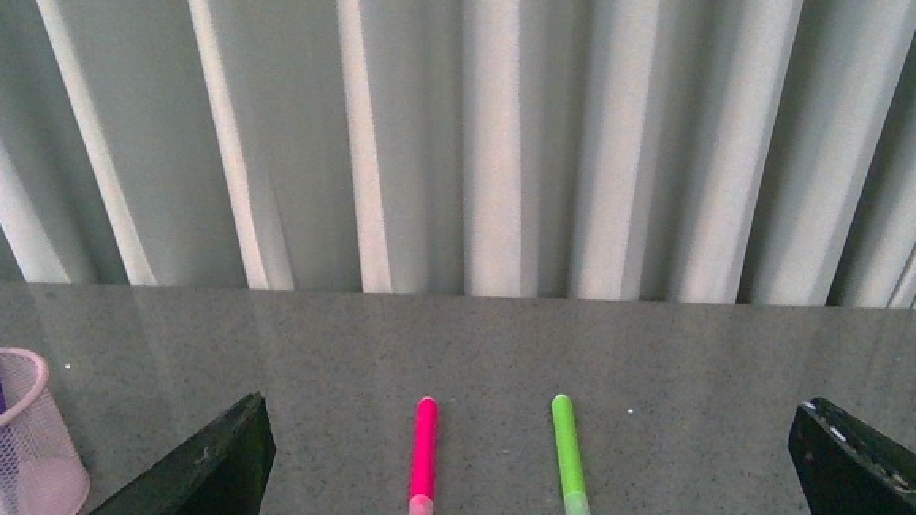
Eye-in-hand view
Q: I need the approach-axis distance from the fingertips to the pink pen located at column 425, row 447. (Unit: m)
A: 0.252
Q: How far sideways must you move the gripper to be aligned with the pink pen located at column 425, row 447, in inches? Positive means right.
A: -1.6
